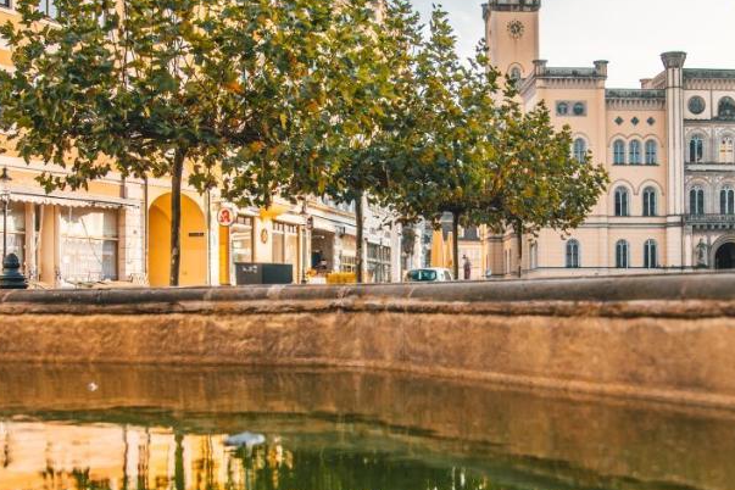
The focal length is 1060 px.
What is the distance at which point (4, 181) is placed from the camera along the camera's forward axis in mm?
25412

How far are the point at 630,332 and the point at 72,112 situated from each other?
10.0 m

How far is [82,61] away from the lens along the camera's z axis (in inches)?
572

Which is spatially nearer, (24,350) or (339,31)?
(24,350)

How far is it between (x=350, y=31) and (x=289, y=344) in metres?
8.48

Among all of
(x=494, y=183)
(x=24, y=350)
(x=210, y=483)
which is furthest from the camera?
(x=494, y=183)

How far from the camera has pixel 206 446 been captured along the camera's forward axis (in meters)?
5.00

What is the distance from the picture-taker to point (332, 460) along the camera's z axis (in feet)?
15.1

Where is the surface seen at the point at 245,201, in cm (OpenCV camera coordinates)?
(-173, -61, 1527)

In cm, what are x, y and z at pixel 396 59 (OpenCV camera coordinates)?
(66, -411, 2393)

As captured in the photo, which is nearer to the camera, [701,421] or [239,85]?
[701,421]

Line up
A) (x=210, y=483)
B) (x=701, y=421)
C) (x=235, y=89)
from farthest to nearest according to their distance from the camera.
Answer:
(x=235, y=89), (x=701, y=421), (x=210, y=483)

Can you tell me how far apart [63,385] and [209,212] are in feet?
83.1

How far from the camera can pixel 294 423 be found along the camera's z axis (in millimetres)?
5855

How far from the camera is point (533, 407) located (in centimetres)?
625

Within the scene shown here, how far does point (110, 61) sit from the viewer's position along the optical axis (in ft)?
49.2

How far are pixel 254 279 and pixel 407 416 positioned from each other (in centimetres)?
1819

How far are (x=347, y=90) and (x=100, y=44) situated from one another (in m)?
3.49

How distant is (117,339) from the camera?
9744 millimetres

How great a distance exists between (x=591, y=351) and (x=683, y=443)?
200 centimetres

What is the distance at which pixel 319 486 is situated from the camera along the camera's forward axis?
3.99 m

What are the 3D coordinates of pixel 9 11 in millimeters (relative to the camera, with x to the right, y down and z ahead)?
(-9138, -5929, 27815)
